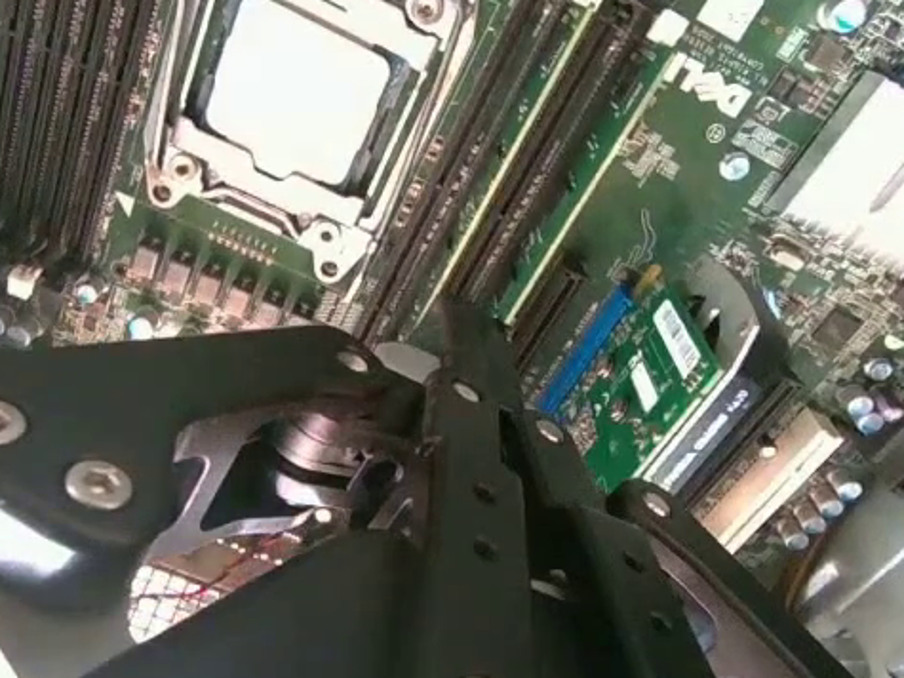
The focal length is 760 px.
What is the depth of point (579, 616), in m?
0.094
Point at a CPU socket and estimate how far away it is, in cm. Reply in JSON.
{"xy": [295, 84], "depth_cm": 20.6}
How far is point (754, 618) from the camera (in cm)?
10.5
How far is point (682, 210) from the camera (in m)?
0.224
